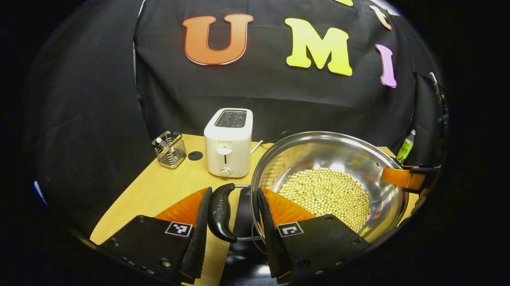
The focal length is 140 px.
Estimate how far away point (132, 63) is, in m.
0.458
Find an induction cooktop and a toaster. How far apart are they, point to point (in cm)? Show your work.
Induction cooktop: pixel (244, 215), depth ≈ 23.0 cm
Toaster: pixel (228, 142), depth ≈ 31.8 cm
Difference across the image ≈ 16.0 cm
Depth difference = 31.8 - 23.0 = 8.8 cm
Straight-line distance = √(difference across the image² + depth difference²) = √(16.0² + 8.8²) = 18.3 cm
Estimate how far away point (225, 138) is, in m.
0.317
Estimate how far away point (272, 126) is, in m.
0.628
